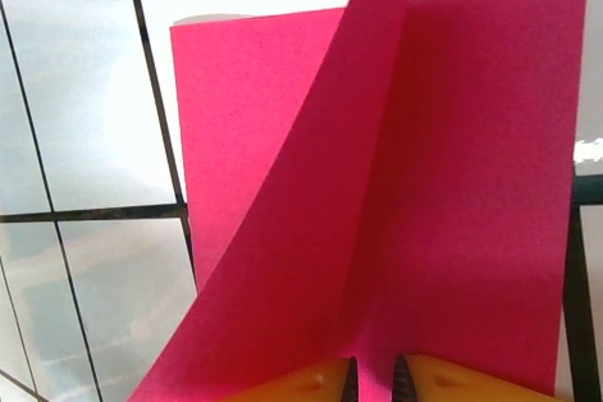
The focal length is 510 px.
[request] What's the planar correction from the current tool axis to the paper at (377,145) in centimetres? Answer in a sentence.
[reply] To point right at the paper at (377,145), I need to shift 0.1 cm to the left and 4.3 cm up.
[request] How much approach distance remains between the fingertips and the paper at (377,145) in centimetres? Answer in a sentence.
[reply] Moving straight along its axis, the tool tip reaches the level of the paper at (377,145) after 0.9 cm.
